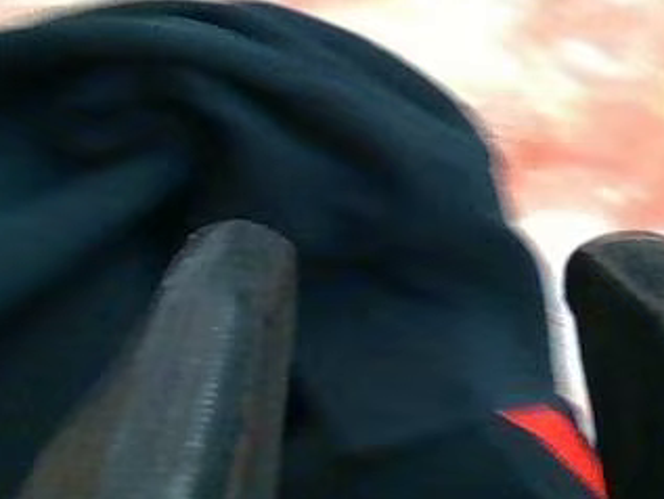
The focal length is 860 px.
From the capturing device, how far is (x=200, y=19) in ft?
0.549

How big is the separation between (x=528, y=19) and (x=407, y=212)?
0.897 feet

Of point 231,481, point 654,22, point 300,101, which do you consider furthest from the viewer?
point 654,22

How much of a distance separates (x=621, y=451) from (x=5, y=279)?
10.4cm

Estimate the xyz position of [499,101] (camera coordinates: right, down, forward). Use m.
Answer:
(0.068, -0.060, 0.338)

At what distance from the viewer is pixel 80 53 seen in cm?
15.3

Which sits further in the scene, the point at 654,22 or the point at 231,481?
the point at 654,22

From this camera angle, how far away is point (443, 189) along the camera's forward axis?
0.489 ft

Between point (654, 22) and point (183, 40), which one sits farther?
point (654, 22)

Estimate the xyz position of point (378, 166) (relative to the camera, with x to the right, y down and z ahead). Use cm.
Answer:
(0.8, -1.5, 14.7)

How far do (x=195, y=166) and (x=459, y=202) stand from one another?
48mm

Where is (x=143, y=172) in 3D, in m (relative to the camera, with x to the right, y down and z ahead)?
(-0.033, -0.014, 0.152)

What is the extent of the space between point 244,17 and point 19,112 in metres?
0.047

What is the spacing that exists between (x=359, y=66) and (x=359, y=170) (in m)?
0.037

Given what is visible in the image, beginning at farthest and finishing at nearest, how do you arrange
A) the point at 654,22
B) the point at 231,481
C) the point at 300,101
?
1. the point at 654,22
2. the point at 300,101
3. the point at 231,481

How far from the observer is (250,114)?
5.82 inches

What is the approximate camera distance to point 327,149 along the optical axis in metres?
0.148

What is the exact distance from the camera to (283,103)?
0.488ft

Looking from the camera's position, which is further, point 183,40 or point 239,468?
point 183,40

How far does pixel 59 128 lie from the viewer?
0.159 m

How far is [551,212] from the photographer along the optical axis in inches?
11.12

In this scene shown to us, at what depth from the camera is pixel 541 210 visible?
284 mm
